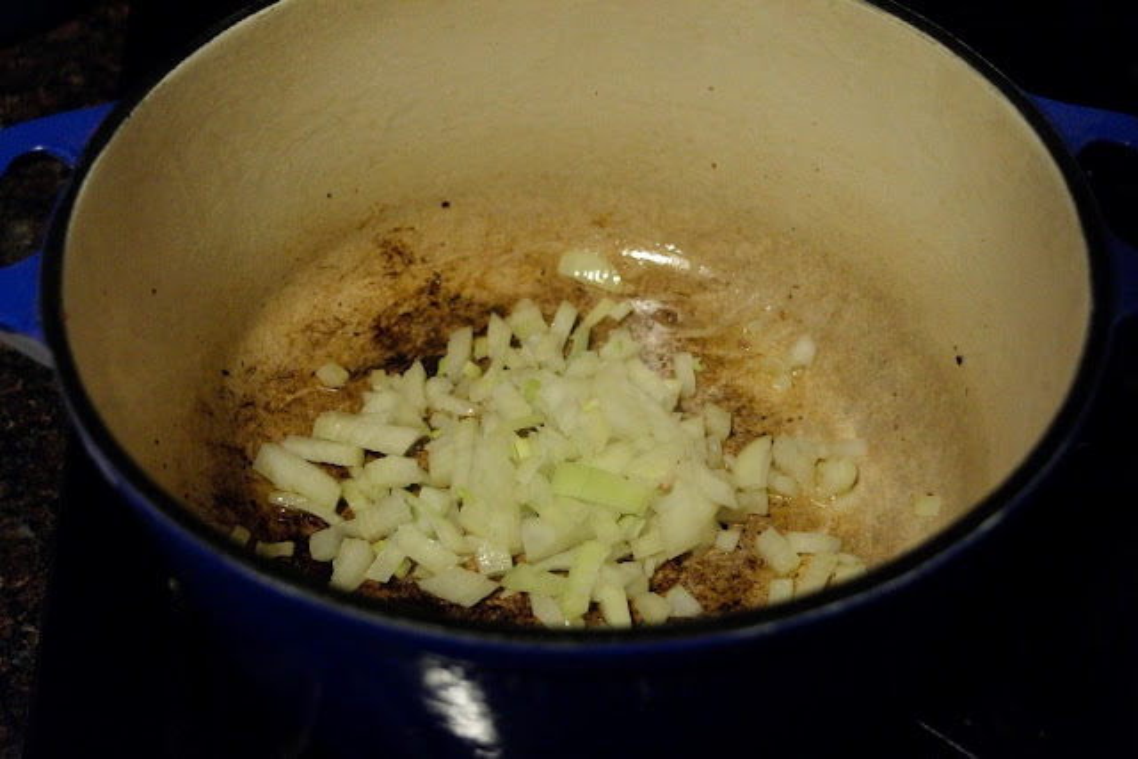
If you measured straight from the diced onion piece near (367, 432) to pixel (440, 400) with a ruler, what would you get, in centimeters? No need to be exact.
I get 2 centimeters.

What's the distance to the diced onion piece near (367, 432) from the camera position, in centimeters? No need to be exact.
Roughly 44 centimeters from the viewpoint.

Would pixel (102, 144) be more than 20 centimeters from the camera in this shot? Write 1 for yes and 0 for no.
1

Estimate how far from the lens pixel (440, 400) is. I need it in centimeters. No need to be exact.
I'd estimate 45 centimeters.

